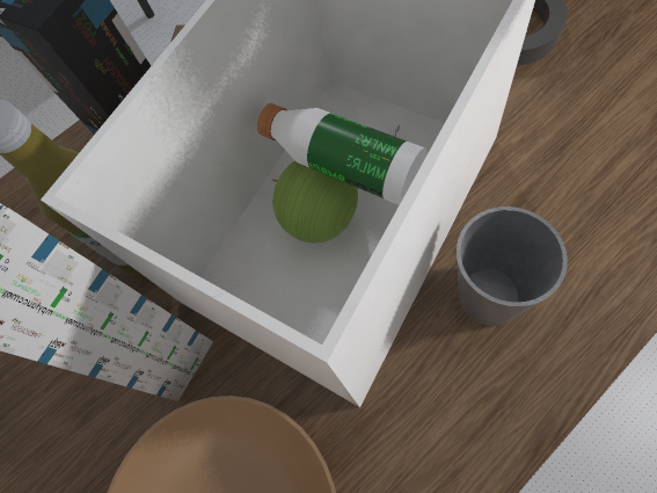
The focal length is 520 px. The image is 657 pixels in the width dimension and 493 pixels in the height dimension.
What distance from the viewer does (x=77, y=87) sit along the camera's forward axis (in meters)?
0.491

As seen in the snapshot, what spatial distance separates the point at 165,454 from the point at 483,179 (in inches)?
15.05

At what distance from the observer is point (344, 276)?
0.501 metres

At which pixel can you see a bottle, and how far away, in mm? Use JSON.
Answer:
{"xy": [344, 150], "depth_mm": 409}

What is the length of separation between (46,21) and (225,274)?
0.268 meters

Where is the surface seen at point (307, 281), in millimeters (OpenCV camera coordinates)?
(-20, 32, 504)

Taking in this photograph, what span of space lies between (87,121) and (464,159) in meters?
0.419

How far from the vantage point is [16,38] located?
1.480ft

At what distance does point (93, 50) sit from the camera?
1.546 ft

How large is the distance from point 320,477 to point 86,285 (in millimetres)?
229

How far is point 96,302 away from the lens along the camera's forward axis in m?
0.317

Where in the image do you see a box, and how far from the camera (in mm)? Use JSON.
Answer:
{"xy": [68, 36], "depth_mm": 442}

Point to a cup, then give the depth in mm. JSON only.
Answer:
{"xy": [508, 263], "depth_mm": 464}

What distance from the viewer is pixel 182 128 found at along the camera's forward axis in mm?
392

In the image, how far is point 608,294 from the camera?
46.7cm

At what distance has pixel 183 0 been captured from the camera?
1725mm

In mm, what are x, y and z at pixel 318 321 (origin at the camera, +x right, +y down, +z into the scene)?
(-9, 68, 488)
